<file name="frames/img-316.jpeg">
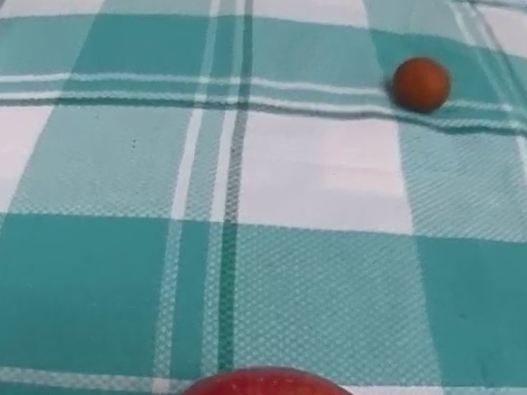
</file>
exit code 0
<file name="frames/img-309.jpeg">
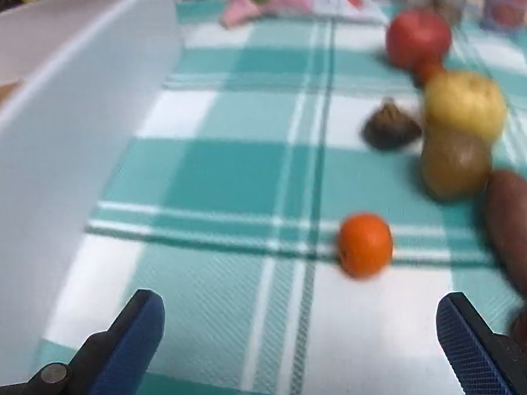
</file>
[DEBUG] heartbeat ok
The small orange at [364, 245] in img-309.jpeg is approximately 2.9 cm in width.
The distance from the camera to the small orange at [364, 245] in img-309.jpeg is 18.1 cm.
